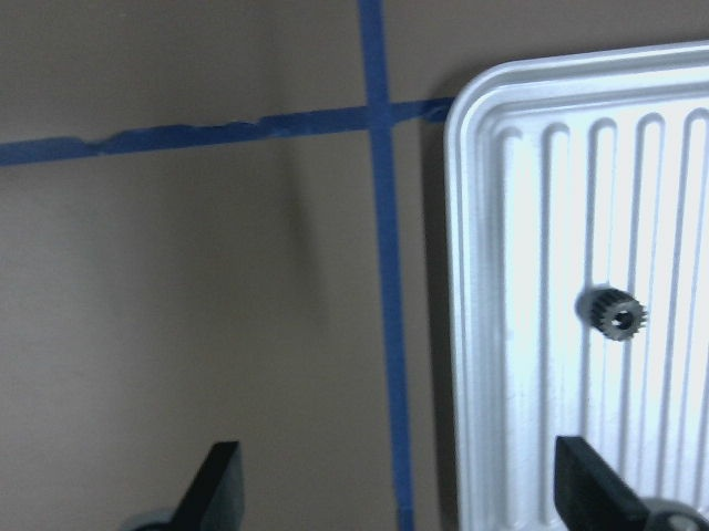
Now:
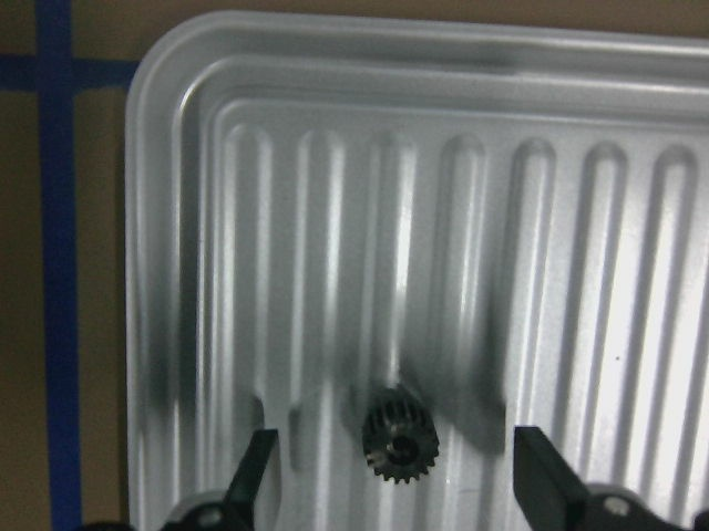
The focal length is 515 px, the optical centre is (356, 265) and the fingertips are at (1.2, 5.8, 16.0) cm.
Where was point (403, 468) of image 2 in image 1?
[624, 331]
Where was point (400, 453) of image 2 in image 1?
[621, 322]
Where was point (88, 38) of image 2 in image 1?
[399, 89]
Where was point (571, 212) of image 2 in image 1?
out of view
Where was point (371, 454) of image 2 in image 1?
[602, 325]
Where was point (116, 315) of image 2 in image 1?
[426, 268]
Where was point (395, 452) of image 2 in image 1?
[617, 322]
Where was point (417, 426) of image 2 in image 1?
[632, 304]
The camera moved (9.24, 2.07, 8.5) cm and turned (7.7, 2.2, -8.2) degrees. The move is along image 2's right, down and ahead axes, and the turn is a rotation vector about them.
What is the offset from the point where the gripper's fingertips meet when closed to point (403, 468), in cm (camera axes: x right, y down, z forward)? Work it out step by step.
Match in image 1: (624, 331)
Lens distortion: small
Without the rotation = (624, 331) rotated by (-7.7, -2.2, 8.2) degrees = (590, 438)
Shift in x = 590 - 403 = 187 px
Pixels from centre = 590 - 356 = 234 px
Depth = (focal length · move right - pixels from centre · move ahead) / shift = (515 · 9.24 - 234 · 8.5) / 187 = (4758.6 - 1989) / 187 = 2769.6 / 187 = 14.8 cm
Right of the camera = (x - centre x) · depth / focal length = (403 - 356) · 14.8 / 515 = 1.4 cm
Down from the camera = (y - centre y) · depth / focal length = (468 - 265) · 14.8 / 515 = 5.8 cm
Offset = (right, down, depth) - fingertips = (1.4, 5.8, 14.8) - (1.2, 5.8, 16.0) = (0.2, 0.0, -1.2) cm
Between the fingers? yes
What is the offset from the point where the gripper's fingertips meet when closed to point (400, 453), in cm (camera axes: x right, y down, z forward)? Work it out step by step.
Match in image 1: (621, 322)
Lens distortion: small
Without the rotation = (621, 322) rotated by (-7.7, -2.2, 8.2) degrees = (588, 428)
Shift in x = 588 - 400 = 188 px
Pixels from centre = 588 - 356 = 232 px
Depth = (focal length · move right - pixels from centre · move ahead) / shift = (515 · 9.24 - 232 · 8.5) / 188 = (4758.6 - 1972) / 188 = 2786.6 / 188 = 14.8 cm
Right of the camera = (x - centre x) · depth / focal length = (400 - 356) · 14.8 / 515 = 1.3 cm
Down from the camera = (y - centre y) · depth / focal length = (453 - 265) · 14.8 / 515 = 5.4 cm
Offset = (right, down, depth) - fingertips = (1.3, 5.4, 14.8) - (1.2, 5.8, 16.0) = (0.1, -0.4, -1.2) cm
Between the fingers? yes
